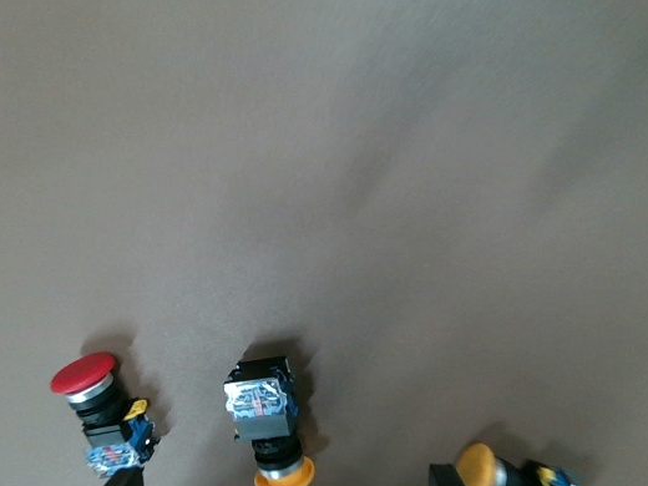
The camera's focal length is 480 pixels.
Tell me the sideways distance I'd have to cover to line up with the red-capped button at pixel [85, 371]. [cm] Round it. left: 13
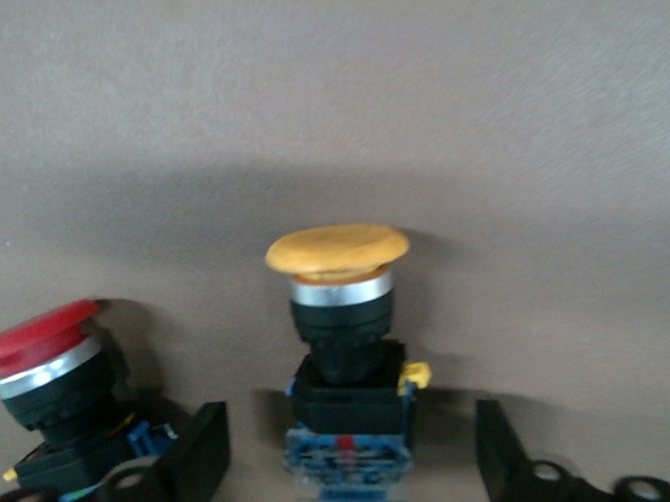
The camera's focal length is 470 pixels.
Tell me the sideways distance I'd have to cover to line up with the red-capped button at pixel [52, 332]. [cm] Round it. left: 9
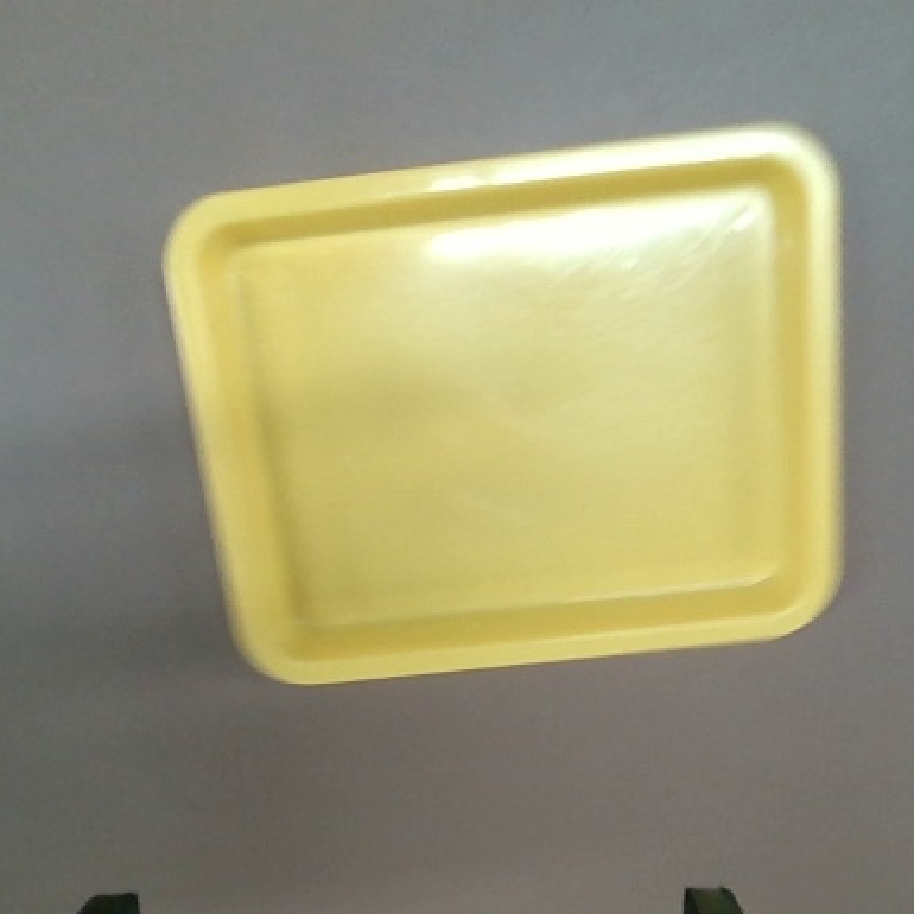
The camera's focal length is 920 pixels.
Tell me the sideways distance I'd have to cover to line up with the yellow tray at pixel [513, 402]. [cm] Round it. right: 4
